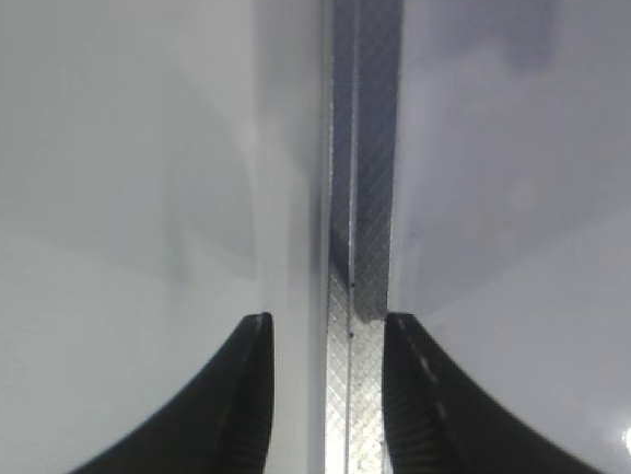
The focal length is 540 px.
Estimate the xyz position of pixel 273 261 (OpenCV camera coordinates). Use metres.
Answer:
(-0.011, 0.007, 0.148)

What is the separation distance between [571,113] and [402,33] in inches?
2.00

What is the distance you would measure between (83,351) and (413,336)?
9.5cm

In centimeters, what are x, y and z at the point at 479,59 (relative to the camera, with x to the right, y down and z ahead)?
(4.2, -4.6, 13.7)

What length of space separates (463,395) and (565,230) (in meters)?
0.087

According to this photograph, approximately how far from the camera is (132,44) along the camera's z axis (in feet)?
0.426

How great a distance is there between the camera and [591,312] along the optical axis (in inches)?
6.33

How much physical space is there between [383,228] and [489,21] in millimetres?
59

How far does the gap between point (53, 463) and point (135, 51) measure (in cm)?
11.8

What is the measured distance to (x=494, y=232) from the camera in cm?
15.1

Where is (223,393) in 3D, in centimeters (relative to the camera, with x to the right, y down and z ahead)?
(-1.4, 2.4, 8.5)

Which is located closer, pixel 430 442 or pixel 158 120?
pixel 430 442

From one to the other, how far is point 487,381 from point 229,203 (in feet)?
0.306

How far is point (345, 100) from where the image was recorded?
0.449 ft

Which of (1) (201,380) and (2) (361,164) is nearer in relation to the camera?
(1) (201,380)

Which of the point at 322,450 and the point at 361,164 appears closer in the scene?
the point at 361,164

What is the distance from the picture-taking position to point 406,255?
0.492ft

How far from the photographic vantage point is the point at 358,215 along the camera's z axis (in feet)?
0.477

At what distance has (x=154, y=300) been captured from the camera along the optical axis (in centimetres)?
14.8

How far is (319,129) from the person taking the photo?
139mm

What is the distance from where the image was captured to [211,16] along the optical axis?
0.130 m

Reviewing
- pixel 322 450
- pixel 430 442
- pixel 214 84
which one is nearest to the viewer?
pixel 430 442

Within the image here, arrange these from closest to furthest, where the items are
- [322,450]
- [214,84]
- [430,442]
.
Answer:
1. [430,442]
2. [214,84]
3. [322,450]
